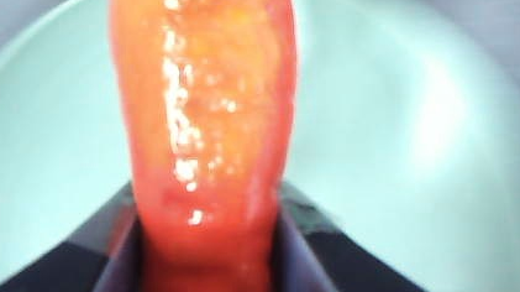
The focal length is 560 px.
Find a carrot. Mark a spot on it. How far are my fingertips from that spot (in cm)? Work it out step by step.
Where the fingertips would meet: at (206, 190), depth ~ 13.4 cm
Carrot: at (201, 19), depth ~ 10.2 cm
Forward = object depth - fingertip depth = 10.2 - 13.4 = -3.2 cm
Right of the fingertips ~ -0.1 cm
Down from the fingertips ~ -3.7 cm
Distance = sqrt(forward**2 + right**2 + down**2) = sqrt((-3.2)**2 + (-0.1)**2 + (-3.7)**2) = 4.9 cm
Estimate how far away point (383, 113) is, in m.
0.208
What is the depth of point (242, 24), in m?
0.103
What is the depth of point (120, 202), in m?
0.113
